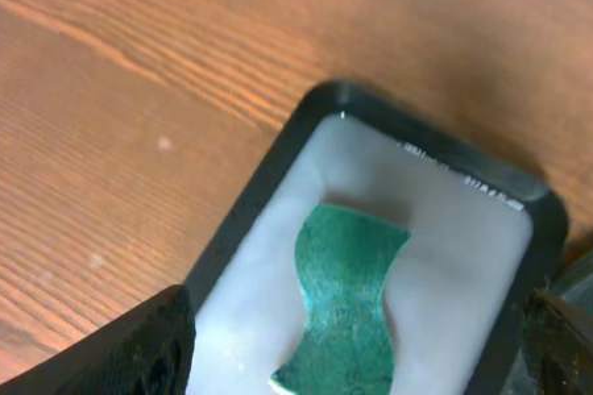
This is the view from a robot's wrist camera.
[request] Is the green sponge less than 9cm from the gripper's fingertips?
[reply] no
